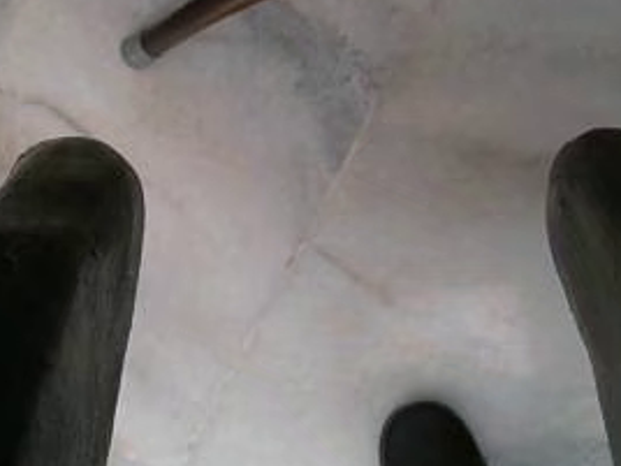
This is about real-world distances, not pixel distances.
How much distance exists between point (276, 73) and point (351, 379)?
9.00 inches

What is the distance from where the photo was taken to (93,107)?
0.705 meters

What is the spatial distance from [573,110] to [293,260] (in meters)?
0.231

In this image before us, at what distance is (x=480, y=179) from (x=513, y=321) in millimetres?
102

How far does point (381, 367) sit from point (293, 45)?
243 millimetres

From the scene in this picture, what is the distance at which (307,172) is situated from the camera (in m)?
0.693

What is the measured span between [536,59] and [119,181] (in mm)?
637

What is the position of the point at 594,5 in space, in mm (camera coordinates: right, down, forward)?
(210, -168, 691)

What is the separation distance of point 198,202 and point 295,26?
0.151 meters

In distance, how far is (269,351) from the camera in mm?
685

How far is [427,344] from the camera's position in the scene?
2.234 ft

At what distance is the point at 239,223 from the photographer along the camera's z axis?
0.693 metres

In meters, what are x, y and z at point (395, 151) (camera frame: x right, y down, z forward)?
(0.062, -0.060, 0.692)

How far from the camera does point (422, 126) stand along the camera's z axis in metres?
0.692

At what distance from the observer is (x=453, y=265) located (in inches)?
26.94

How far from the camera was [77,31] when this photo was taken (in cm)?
71.1

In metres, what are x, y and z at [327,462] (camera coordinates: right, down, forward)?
(0.012, 0.159, 0.679)

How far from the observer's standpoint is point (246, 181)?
2.281 ft
